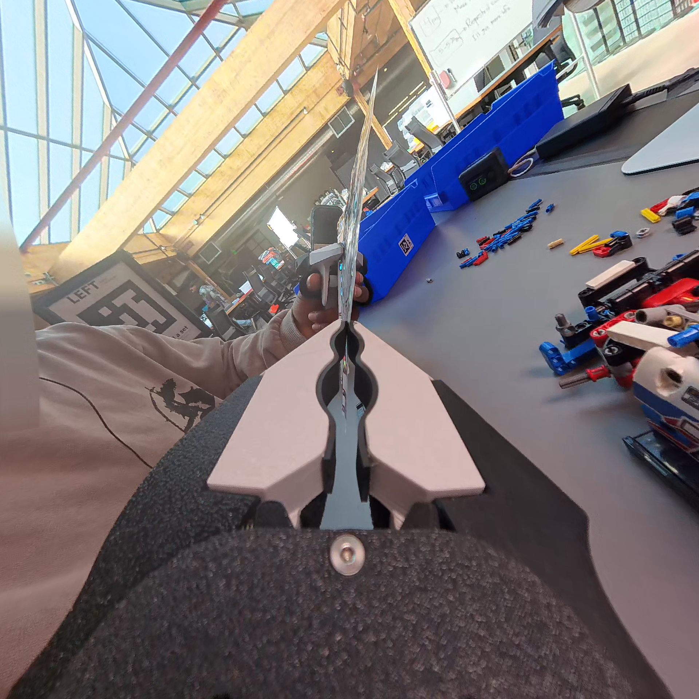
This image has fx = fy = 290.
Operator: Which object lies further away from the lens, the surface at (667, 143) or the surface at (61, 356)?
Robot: The surface at (61, 356) is further away.
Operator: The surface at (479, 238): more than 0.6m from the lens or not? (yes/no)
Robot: no
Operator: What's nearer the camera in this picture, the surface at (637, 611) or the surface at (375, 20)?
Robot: That's the surface at (637, 611).
